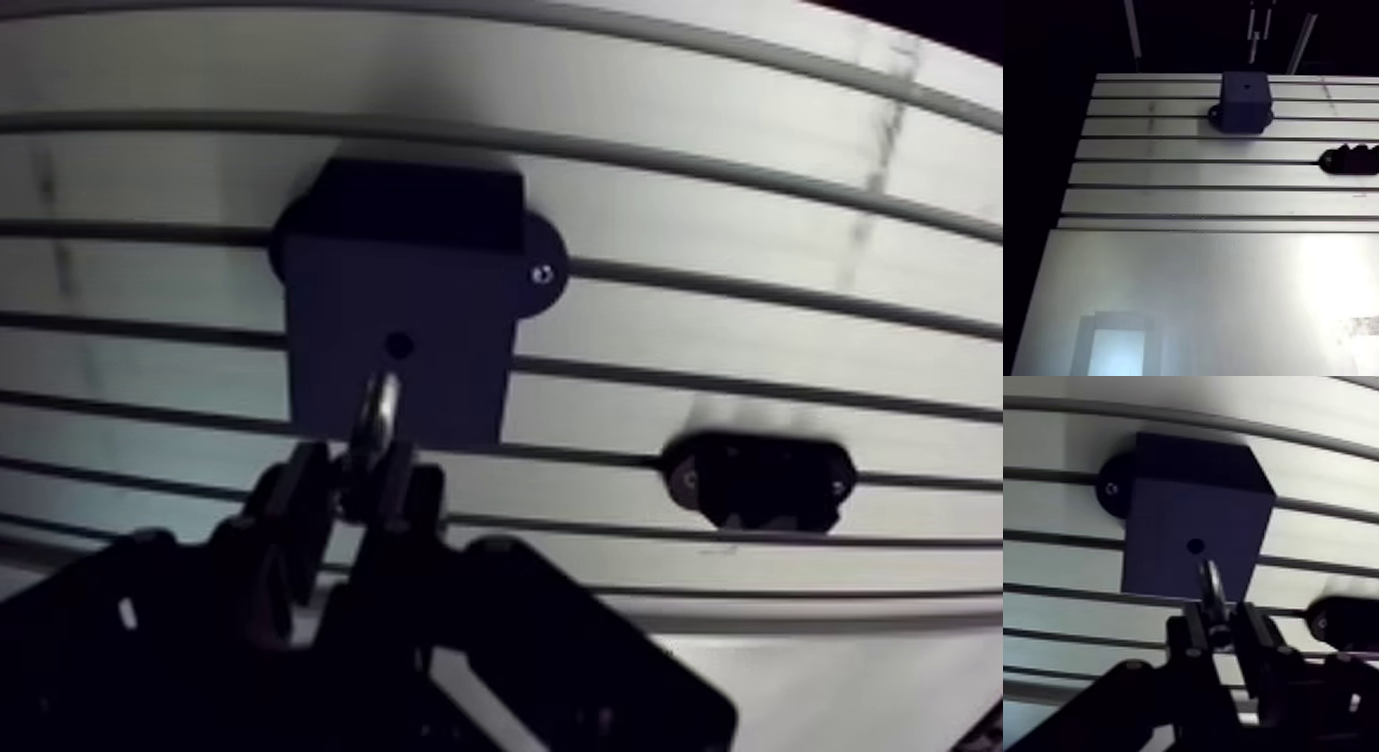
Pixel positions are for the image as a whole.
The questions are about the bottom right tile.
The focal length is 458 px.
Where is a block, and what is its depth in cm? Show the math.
Location: (1189, 503)
Endpoints: (1130, 512), (1265, 527)
Apparent size = √((1265 − 1130)² + (527 − 512)²) = 136 px
True size ≈ 7.3 cm
Distance from the camera = focal length × true size / apparent size = 458 × 7.3 / 136 = 24.6 cm
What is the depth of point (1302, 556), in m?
0.33
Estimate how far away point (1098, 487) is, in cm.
28.9
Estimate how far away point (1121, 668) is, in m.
0.13
